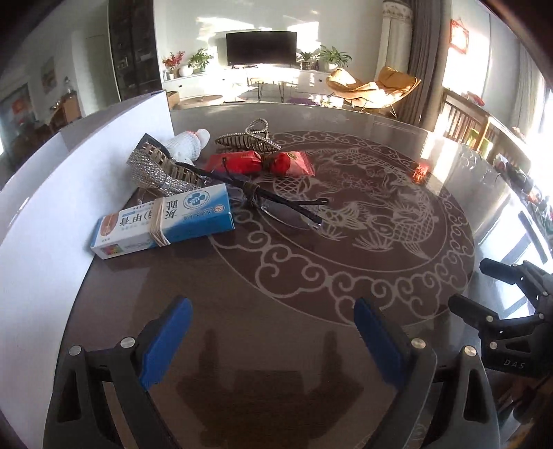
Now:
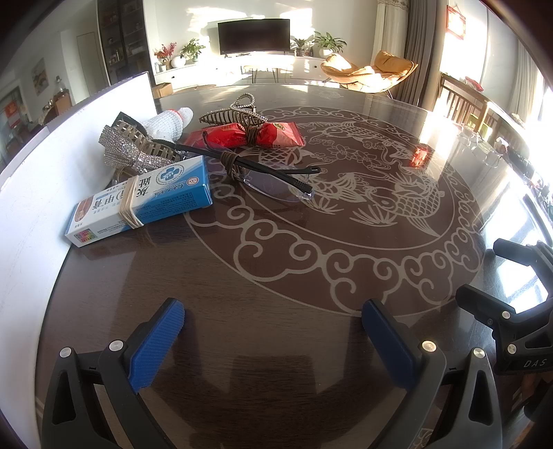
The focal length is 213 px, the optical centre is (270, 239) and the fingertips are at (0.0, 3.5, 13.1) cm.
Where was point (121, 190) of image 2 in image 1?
[149, 210]
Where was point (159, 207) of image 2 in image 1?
[187, 230]
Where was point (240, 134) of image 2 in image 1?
[256, 162]
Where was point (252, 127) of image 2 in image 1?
[267, 155]
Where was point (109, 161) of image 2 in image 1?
[136, 181]
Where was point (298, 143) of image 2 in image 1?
[308, 172]
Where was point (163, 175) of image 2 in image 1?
[190, 200]
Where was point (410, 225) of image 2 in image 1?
[404, 249]
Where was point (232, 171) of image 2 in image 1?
[252, 200]
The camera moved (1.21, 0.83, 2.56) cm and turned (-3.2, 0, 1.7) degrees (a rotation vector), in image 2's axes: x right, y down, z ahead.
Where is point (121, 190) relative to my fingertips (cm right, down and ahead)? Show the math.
Match in image 1: (149, 210)
Lens distortion: too large to triangulate
Depth by eye: about 13.9 cm
Right of the camera: about -12.1 cm
Down from the camera: about -4.0 cm
Offset = (right, down, depth) - fingertips = (-12.1, -4.0, 13.9) - (0.0, 3.5, 13.1) = (-12.1, -7.5, 0.8) cm
If I closed now, would that point be between the fingertips? no
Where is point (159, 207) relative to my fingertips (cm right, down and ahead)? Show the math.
Match in image 1: (187, 230)
Lens distortion: too large to triangulate
Depth by eye: about 13.9 cm
Right of the camera: about -8.1 cm
Down from the camera: about -2.3 cm
Offset = (right, down, depth) - fingertips = (-8.1, -2.3, 13.9) - (0.0, 3.5, 13.1) = (-8.1, -5.8, 0.8) cm
If I closed now, would that point be between the fingertips? no
